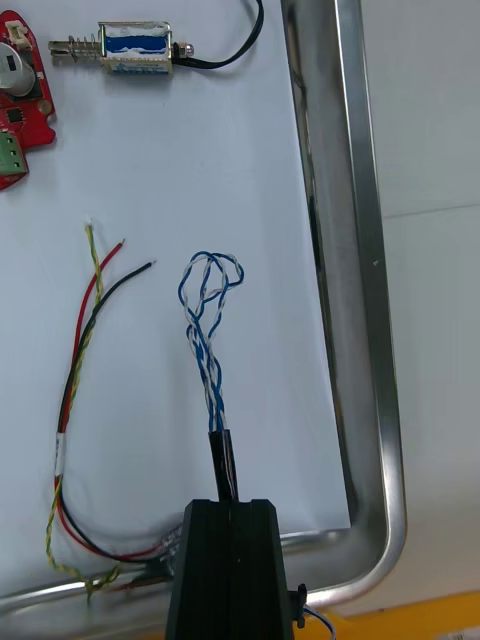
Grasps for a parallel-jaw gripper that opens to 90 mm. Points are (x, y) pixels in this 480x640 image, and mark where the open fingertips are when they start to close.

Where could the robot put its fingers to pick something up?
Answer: [[120, 7], [125, 99]]

